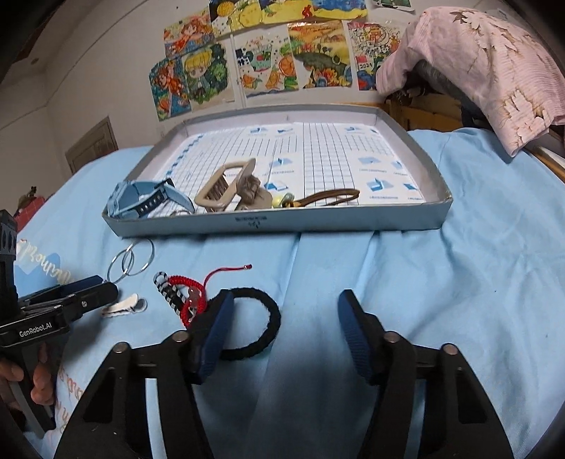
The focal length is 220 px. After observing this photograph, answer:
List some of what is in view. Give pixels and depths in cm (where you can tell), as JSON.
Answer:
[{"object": "black hair tie", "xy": [254, 321]}, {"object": "blue watch", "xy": [141, 199]}, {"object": "tray", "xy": [268, 222], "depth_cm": 15.9}, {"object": "striped clip", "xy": [169, 293], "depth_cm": 14.0}, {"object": "red bracelet", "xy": [192, 300]}]

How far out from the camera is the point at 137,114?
967mm

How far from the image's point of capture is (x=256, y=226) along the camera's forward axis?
16.4 centimetres

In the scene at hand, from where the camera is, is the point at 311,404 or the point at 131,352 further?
the point at 311,404

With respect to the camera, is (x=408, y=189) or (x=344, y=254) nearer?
(x=344, y=254)

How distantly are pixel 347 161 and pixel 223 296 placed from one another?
199 millimetres

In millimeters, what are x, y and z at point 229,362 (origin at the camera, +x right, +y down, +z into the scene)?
(-31, 70, 105)

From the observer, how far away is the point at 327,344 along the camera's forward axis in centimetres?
10.3

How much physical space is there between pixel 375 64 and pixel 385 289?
1.08 meters

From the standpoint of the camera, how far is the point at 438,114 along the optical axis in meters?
0.45

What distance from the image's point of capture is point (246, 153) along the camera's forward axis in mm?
262

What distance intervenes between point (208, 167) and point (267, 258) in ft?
0.52

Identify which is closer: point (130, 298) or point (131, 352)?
point (131, 352)

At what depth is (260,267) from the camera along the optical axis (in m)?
0.15

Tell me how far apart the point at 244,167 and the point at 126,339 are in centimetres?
16.9

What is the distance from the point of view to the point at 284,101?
89.1 cm

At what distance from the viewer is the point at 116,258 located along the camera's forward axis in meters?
0.18

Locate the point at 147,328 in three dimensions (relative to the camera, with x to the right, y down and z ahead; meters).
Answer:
(-0.096, 0.063, 0.121)
